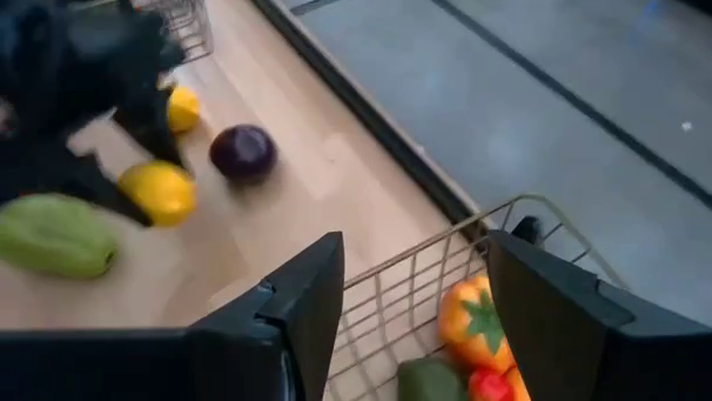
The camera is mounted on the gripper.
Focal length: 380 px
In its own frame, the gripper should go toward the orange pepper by 6.1 cm right and 14.5 cm down.
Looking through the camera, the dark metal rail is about 43.6 cm away.
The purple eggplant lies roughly 32.2 cm from the fingertips.
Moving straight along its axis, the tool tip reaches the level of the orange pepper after 14.9 cm.
